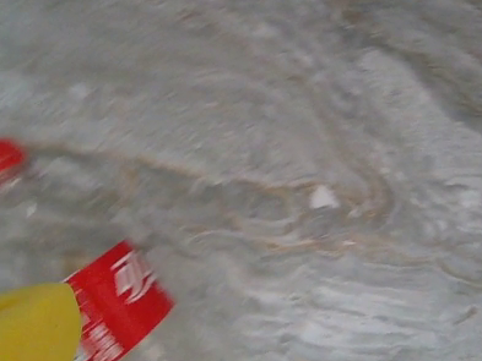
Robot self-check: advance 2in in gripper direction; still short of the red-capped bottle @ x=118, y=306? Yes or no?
Yes.
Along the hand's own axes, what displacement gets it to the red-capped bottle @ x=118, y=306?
Left: 3.8in / down: 4.2in / forward: 4.0in.
